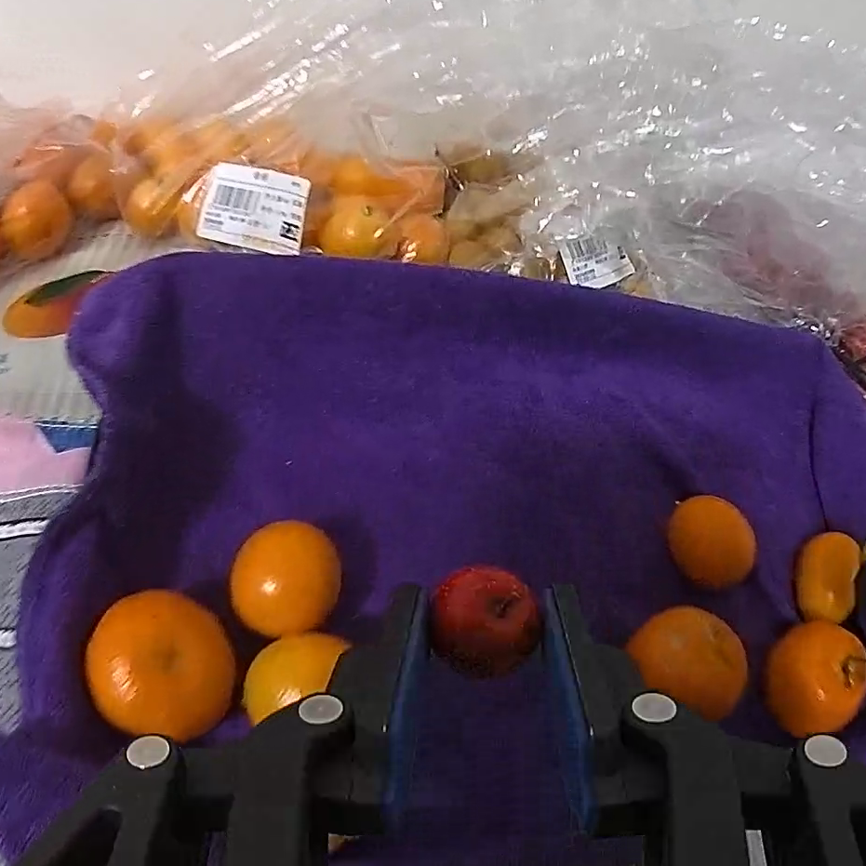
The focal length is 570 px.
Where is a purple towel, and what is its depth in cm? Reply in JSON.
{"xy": [457, 406], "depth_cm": 22.0}
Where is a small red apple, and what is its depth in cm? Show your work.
Position in the image: (485, 619)
Edge pixels: (486, 566), (486, 676)
Span in pixels = 676 − 566 = 110 px
True span ≈ 2.3 cm
Depth = focal length × true span ÷ span in pixels = 570 × 2.3 ÷ 110 = 11.9 cm
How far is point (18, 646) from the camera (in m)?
0.102
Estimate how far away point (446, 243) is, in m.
0.247
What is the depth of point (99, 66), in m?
0.212
